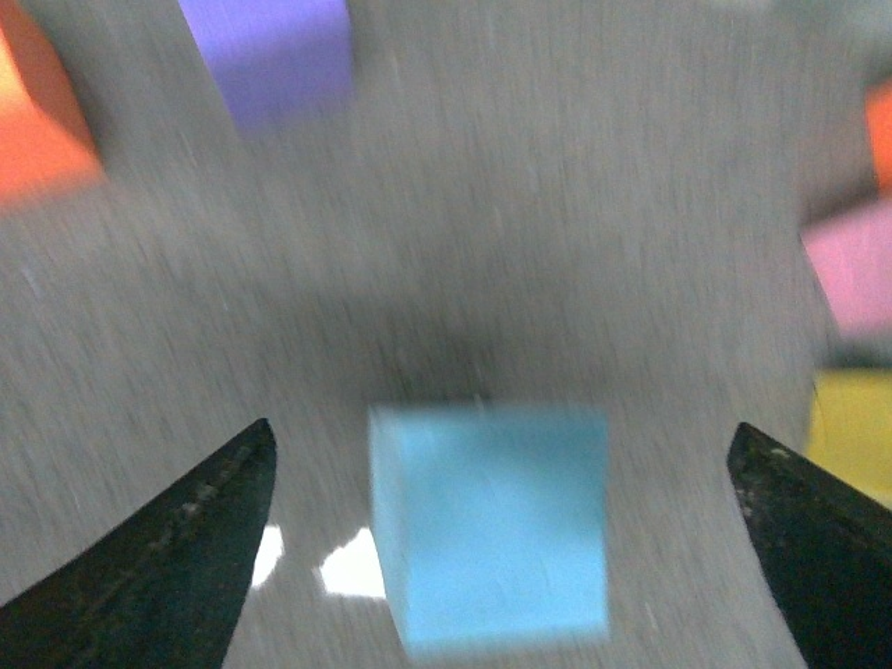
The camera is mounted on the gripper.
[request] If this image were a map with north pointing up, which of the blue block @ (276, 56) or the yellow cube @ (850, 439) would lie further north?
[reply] The blue block.
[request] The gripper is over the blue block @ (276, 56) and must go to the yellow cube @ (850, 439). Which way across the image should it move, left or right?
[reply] Right.
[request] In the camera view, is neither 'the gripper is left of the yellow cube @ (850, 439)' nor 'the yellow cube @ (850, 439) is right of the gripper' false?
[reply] Yes.
